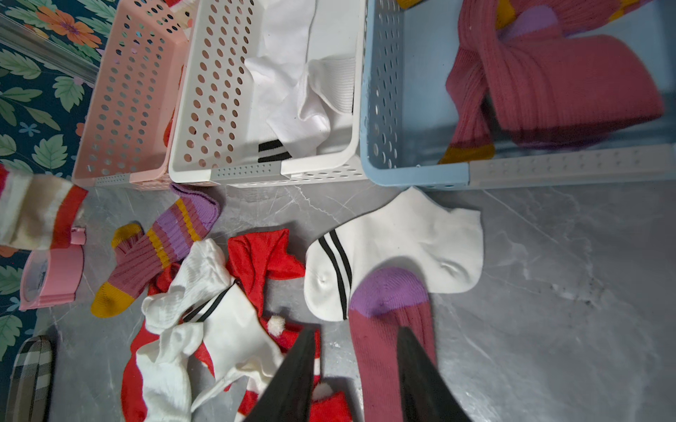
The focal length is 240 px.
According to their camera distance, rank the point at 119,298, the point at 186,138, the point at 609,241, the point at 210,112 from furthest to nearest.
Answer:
the point at 119,298, the point at 210,112, the point at 186,138, the point at 609,241

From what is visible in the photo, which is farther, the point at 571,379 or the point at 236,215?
the point at 236,215

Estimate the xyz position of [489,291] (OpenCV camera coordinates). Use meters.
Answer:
(0.112, 0.064, 0.189)

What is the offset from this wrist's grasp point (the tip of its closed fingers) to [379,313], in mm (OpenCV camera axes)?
(26, 37, 108)

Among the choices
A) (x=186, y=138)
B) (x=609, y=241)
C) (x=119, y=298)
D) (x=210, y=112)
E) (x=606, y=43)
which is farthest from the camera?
(x=119, y=298)

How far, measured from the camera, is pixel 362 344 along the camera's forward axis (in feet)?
0.682

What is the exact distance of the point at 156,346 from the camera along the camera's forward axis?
0.273 metres

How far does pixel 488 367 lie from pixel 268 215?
0.256 m

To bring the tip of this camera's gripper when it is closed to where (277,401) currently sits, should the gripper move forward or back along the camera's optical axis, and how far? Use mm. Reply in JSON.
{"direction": "back", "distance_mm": 35}

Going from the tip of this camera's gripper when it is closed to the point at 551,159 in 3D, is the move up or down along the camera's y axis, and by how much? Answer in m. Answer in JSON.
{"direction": "up", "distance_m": 0.072}

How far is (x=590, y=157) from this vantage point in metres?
0.112

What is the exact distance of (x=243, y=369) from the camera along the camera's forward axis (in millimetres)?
212

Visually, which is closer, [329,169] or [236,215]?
[329,169]

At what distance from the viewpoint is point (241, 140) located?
316 mm

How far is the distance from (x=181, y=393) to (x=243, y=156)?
263 mm

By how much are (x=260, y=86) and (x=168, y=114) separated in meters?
0.207

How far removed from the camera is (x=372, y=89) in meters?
0.172

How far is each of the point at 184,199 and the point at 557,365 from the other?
1.465ft

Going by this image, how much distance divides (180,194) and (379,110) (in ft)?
0.938

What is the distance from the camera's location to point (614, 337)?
0.517 feet

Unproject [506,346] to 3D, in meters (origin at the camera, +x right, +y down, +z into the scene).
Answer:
(0.119, 0.100, 0.179)

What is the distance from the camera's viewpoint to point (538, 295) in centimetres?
17.7

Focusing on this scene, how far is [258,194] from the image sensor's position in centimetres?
30.3

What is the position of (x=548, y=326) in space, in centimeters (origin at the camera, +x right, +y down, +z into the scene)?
(14.5, 8.2, 17.2)

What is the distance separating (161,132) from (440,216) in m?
0.468

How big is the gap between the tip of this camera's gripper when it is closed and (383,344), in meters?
0.122

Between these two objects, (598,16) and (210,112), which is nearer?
(598,16)
